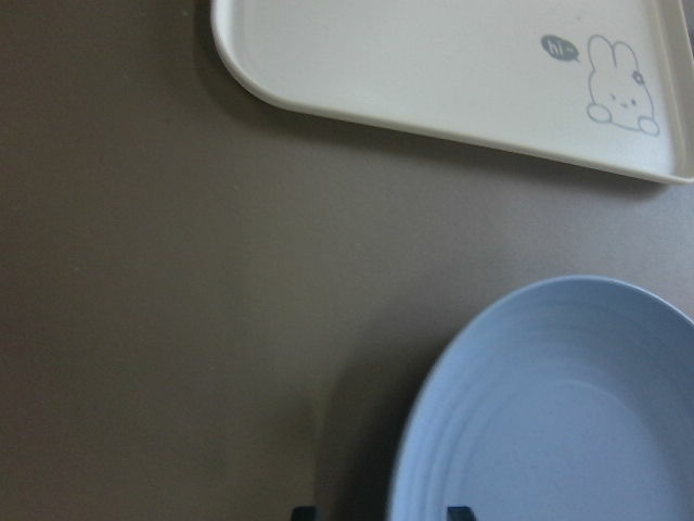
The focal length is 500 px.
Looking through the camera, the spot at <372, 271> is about 23.5 cm away.
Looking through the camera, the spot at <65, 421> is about 18.0 cm away.
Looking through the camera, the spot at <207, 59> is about 22.9 cm away.
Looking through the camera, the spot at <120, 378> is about 18.8 cm away.
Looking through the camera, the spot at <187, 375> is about 19.6 cm away.
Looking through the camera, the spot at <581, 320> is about 24.5 cm away.
